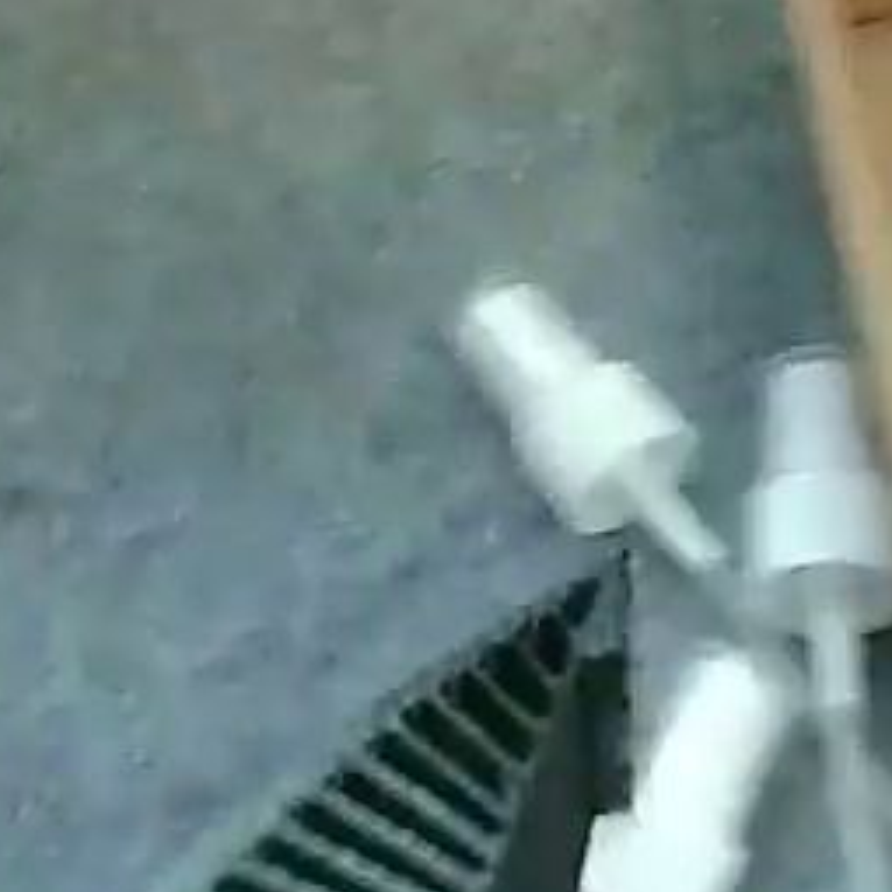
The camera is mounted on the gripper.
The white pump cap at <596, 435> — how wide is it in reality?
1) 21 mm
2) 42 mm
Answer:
1
